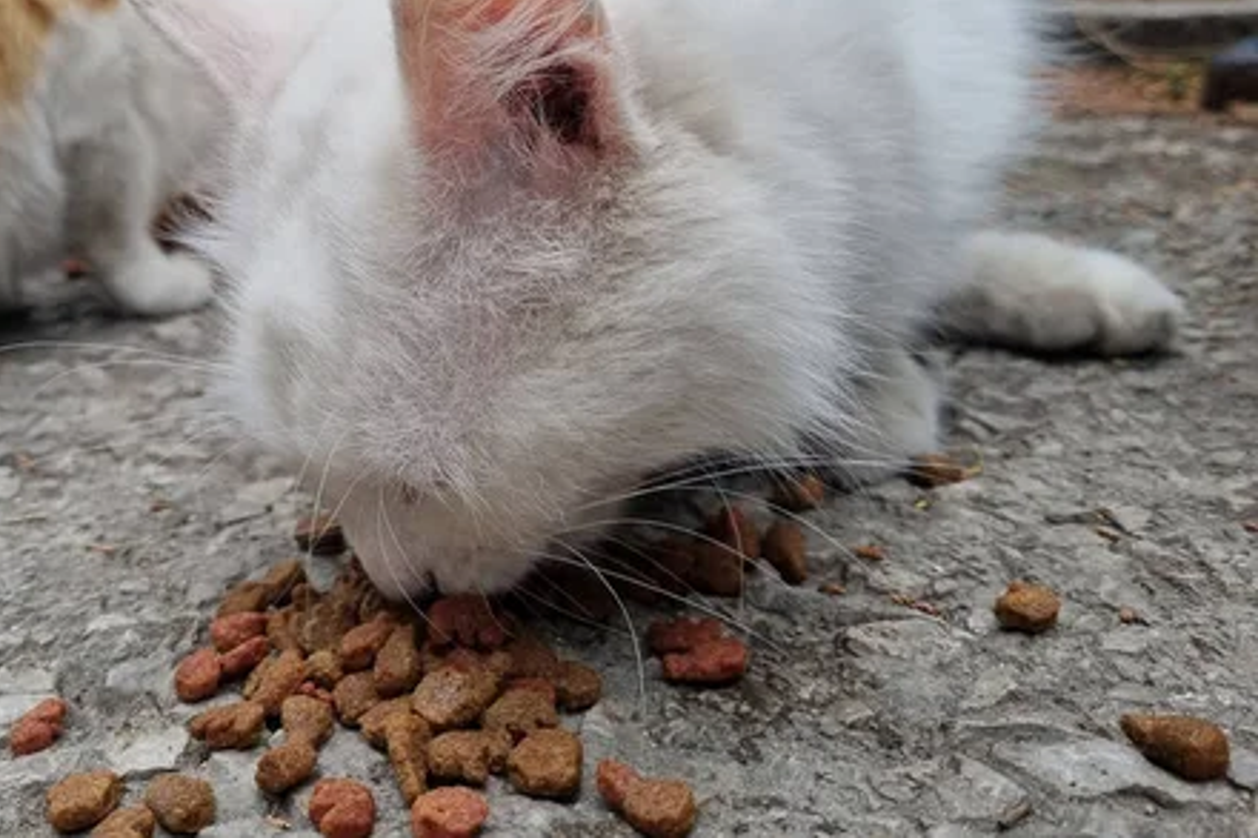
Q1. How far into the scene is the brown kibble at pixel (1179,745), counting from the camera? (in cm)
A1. roughly 19.8 cm

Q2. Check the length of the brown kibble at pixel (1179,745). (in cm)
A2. roughly 1.3 cm

